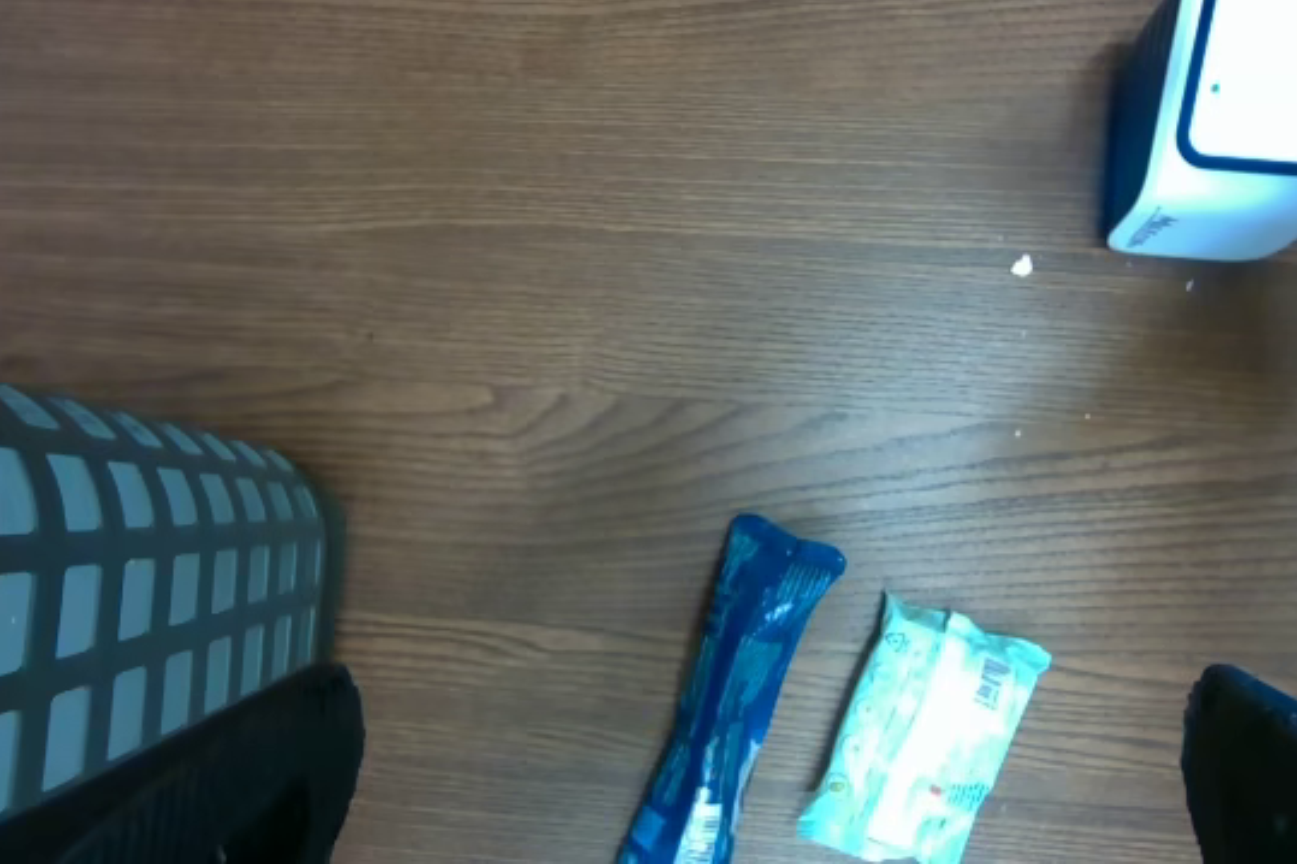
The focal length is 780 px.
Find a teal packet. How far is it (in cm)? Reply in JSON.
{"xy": [946, 682], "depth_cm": 37.3}
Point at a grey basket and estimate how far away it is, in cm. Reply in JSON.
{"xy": [162, 528], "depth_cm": 25.3}
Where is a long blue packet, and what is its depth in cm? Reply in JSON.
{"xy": [783, 571], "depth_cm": 37.7}
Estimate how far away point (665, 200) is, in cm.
42.2
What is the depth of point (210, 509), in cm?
28.2
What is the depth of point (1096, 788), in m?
0.399
